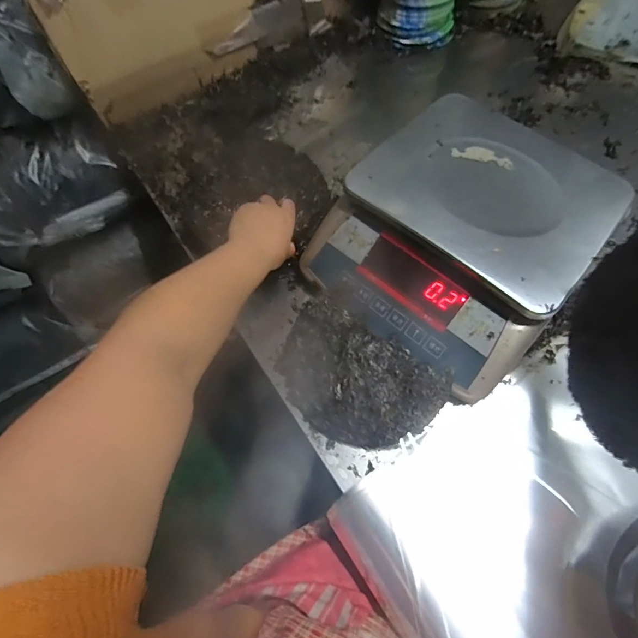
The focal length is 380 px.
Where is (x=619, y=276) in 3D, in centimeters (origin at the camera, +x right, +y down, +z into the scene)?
(26.8, -3.7, 32.7)

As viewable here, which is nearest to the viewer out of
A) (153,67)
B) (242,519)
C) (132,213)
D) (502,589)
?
(502,589)

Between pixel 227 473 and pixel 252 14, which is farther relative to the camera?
pixel 227 473

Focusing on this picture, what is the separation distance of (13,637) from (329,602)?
332 mm

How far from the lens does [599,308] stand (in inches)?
13.47

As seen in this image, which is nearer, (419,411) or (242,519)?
(419,411)

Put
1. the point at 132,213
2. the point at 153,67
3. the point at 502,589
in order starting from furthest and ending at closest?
the point at 132,213, the point at 153,67, the point at 502,589

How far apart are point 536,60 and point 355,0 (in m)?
0.365

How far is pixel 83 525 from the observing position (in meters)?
0.182

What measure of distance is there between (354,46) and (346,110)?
18.2cm

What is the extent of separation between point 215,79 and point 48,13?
243 millimetres

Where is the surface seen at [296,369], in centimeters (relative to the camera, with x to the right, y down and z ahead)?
(-2.6, 6.4, 47.0)

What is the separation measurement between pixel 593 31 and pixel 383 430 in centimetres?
82.9

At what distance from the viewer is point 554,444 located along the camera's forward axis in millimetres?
414

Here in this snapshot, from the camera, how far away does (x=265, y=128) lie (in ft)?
2.291

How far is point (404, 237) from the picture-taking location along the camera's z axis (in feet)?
1.526

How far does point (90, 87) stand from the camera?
692 millimetres

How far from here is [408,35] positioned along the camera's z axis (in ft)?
2.548

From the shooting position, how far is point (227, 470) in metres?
1.016

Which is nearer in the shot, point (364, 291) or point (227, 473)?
point (364, 291)

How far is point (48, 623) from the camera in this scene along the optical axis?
134mm

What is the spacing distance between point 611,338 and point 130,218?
89.7 cm

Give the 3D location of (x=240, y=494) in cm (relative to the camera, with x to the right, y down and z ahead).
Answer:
(-20.6, 47.3, 100.5)
